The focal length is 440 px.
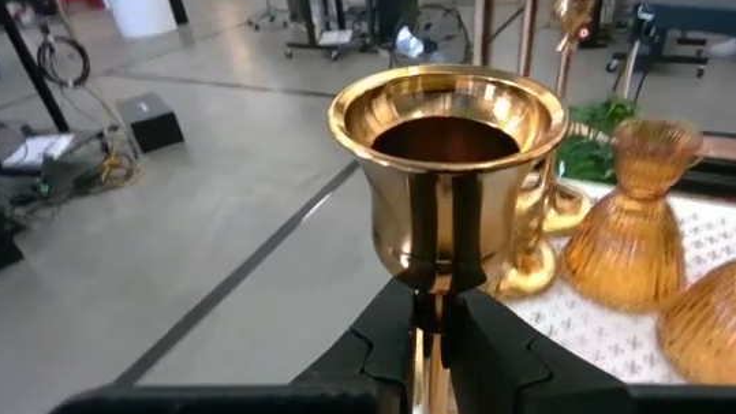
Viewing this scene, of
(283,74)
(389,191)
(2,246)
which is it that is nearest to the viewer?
(389,191)

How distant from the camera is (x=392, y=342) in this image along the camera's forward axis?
0.227ft

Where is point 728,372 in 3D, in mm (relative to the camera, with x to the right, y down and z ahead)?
(156, 72, 180)

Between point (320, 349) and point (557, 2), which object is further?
point (320, 349)

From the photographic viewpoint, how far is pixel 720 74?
2.94m

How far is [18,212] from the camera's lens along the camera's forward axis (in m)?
2.40

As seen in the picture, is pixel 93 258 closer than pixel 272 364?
No

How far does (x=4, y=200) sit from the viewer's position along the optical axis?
242.0 centimetres

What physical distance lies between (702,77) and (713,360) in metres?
3.62

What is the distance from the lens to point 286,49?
4.50 metres

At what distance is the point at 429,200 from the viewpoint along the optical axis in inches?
2.80

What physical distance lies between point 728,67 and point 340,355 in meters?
4.04

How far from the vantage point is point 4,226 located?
2.17 m

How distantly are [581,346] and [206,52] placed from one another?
16.974ft

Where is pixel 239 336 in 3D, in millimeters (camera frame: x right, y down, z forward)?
(-446, 454, 1553)

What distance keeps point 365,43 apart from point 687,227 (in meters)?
4.19

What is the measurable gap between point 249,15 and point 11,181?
12.481 feet

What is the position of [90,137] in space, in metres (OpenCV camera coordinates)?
(-1.755, -0.440, 2.887)

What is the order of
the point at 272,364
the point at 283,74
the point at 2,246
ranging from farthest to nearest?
the point at 283,74
the point at 2,246
the point at 272,364

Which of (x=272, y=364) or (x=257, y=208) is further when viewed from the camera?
(x=257, y=208)

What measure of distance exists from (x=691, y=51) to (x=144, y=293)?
151.90 inches

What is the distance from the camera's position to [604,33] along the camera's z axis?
11.430 feet

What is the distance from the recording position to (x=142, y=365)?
4.897ft
